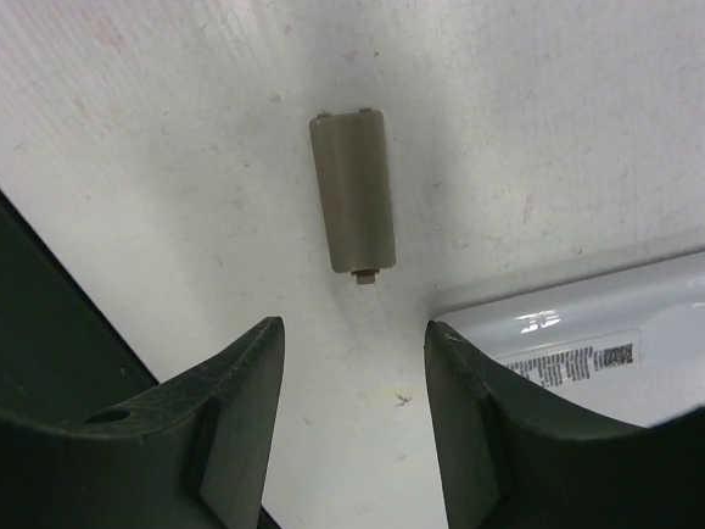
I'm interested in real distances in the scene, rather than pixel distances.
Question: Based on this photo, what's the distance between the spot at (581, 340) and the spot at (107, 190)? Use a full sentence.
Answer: Between the spot at (581, 340) and the spot at (107, 190), the distance is 0.182 metres.

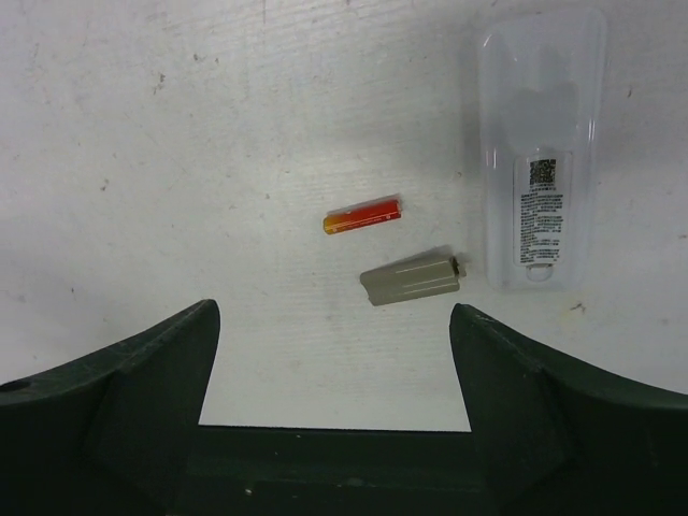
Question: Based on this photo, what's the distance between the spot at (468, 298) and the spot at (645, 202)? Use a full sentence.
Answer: Between the spot at (468, 298) and the spot at (645, 202), the distance is 0.101 metres.

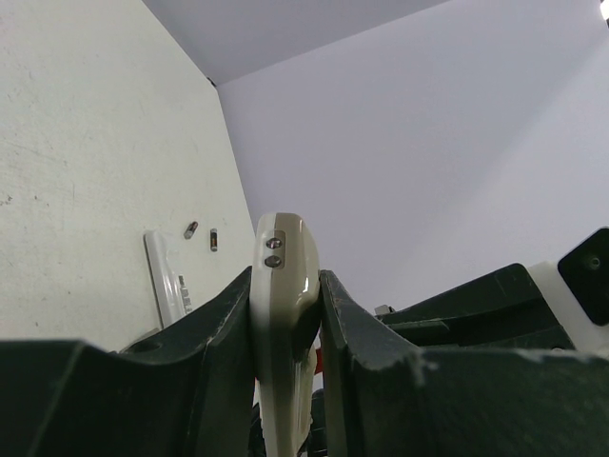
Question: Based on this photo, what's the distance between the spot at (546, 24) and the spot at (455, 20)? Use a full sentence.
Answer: Between the spot at (546, 24) and the spot at (455, 20), the distance is 0.201 metres.

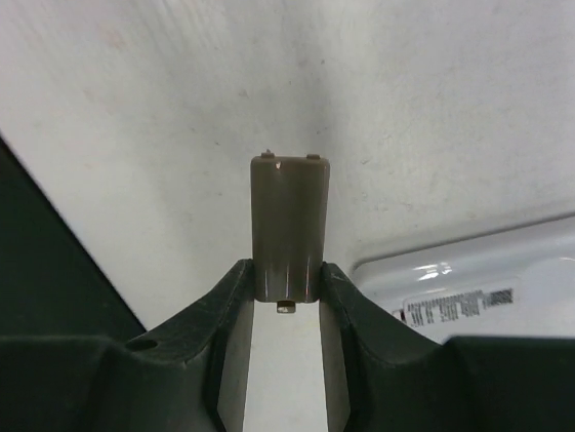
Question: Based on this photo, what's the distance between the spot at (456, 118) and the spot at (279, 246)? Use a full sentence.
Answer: Between the spot at (456, 118) and the spot at (279, 246), the distance is 0.098 metres.

